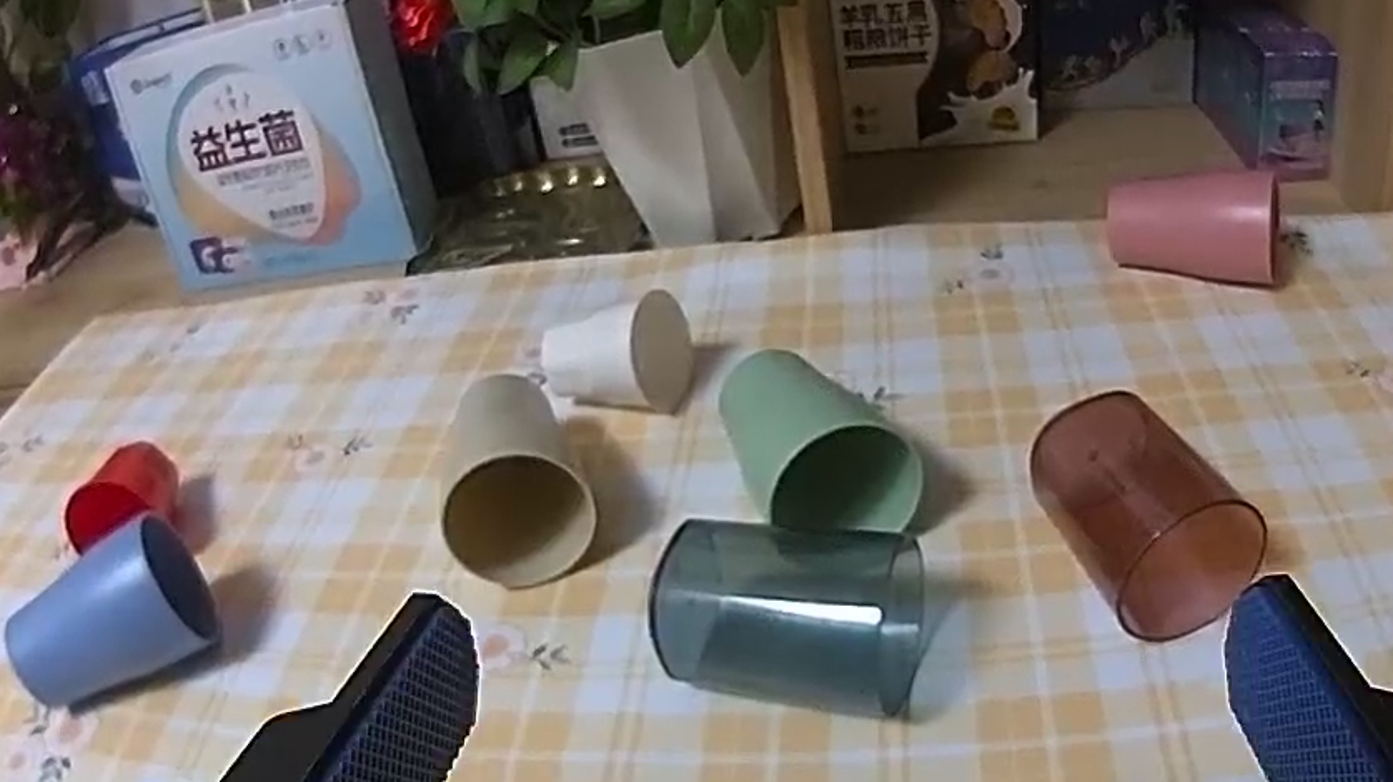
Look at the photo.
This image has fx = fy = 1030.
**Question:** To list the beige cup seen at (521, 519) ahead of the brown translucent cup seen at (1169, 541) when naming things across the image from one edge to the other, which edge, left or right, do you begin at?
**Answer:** left

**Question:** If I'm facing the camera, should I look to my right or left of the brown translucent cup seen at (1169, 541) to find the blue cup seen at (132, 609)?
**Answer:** right

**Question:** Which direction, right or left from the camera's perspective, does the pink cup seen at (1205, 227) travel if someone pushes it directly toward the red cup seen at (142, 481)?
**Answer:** left

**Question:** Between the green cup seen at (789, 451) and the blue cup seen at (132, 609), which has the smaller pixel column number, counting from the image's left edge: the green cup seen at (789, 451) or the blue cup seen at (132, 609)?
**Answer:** the blue cup

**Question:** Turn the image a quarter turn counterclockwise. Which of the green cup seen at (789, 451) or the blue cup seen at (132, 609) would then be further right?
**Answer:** the blue cup

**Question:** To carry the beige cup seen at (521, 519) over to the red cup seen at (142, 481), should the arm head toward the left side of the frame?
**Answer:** yes

